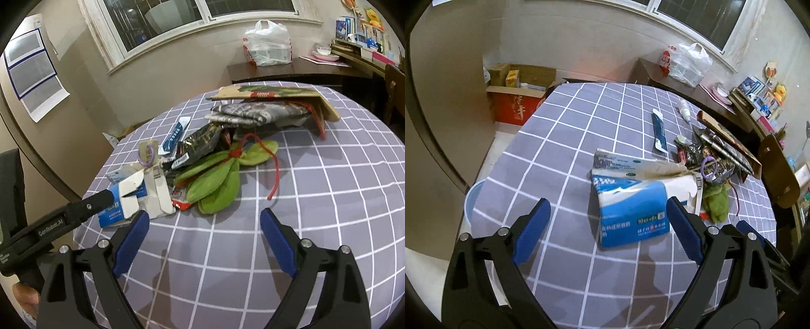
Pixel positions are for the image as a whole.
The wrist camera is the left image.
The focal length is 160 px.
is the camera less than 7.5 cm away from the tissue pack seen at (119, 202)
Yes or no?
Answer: No
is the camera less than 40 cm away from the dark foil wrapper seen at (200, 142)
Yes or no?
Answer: Yes
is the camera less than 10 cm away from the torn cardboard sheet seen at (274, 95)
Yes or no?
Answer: No
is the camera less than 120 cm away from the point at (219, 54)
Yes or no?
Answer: Yes
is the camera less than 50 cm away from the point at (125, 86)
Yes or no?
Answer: No
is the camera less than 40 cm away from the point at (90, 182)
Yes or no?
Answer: No
